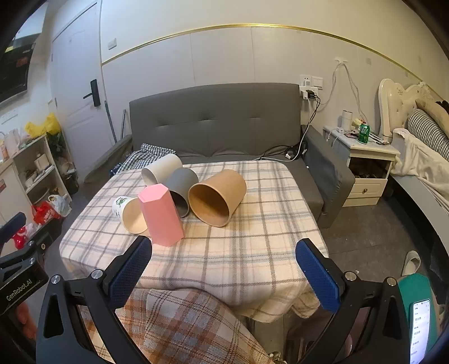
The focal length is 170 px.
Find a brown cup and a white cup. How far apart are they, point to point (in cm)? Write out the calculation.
Brown cup: pixel (214, 198), depth ≈ 36.6 cm
White cup: pixel (158, 171), depth ≈ 40.5 cm
Gap across the image ≈ 15.6 cm
Depth gap = 40.5 - 36.6 = 3.9 cm
Straight-line distance = sqrt(gap across the image^2 + depth gap^2) = sqrt(15.6^2 + 3.9^2) = 16.1 cm
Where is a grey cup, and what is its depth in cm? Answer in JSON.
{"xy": [183, 178], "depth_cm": 34.8}
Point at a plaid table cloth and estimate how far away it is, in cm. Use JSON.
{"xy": [244, 262], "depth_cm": 24.7}
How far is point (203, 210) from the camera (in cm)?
34.1
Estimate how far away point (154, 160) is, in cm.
93.6
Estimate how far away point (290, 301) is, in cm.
20.9
